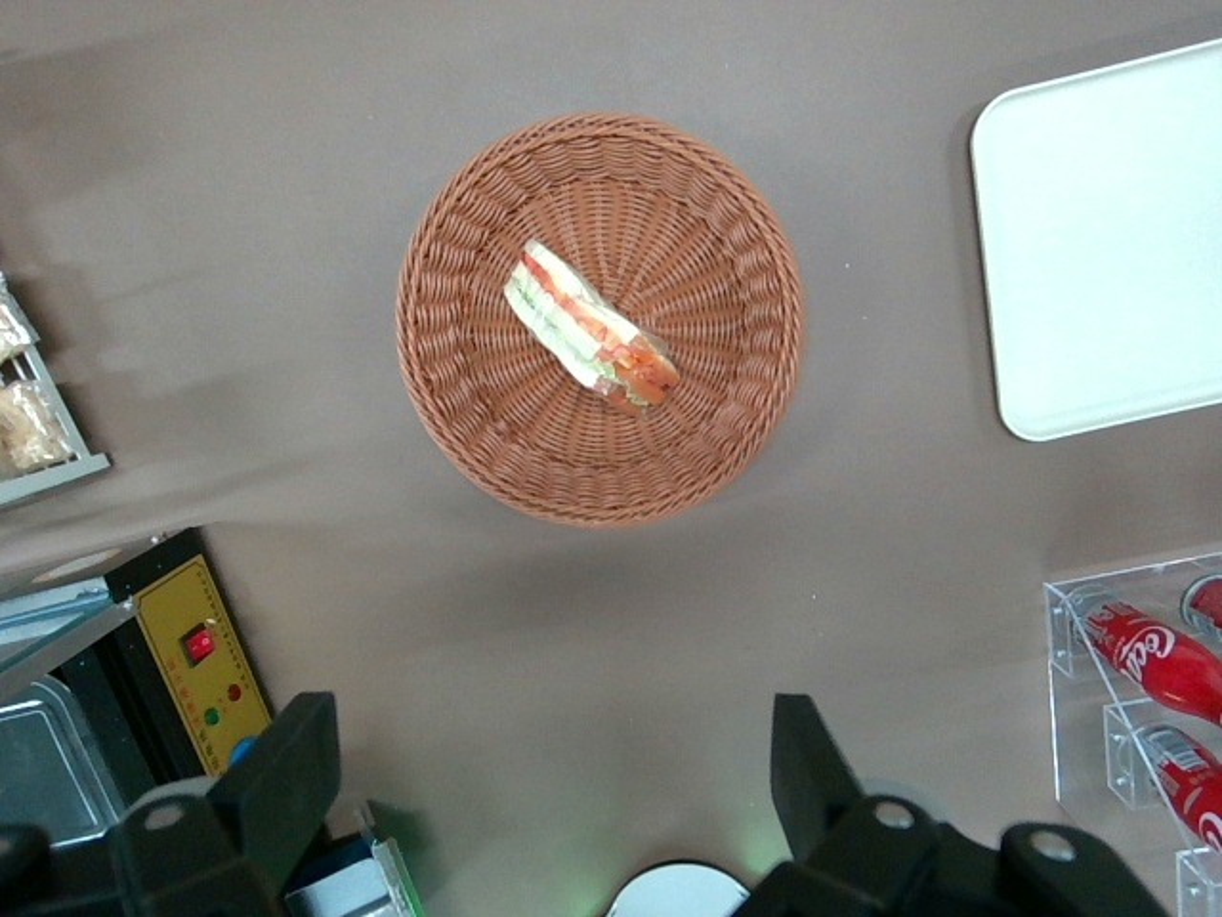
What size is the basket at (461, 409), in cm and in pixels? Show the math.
True span: about 28.7 cm
Opposite edges: (599, 115), (599, 524)
Span in the image = 524 - 115 = 409 px
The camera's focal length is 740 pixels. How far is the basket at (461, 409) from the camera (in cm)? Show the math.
Depth = focal length * true span / span in the image = 740 * 28.7 / 409 = 51.9 cm
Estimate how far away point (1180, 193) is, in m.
0.55
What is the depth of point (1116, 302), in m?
0.57
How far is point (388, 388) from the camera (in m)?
0.60
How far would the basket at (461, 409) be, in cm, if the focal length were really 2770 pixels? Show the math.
Depth = focal length * true span / span in the image = 2770 * 28.7 / 409 = 194.4 cm
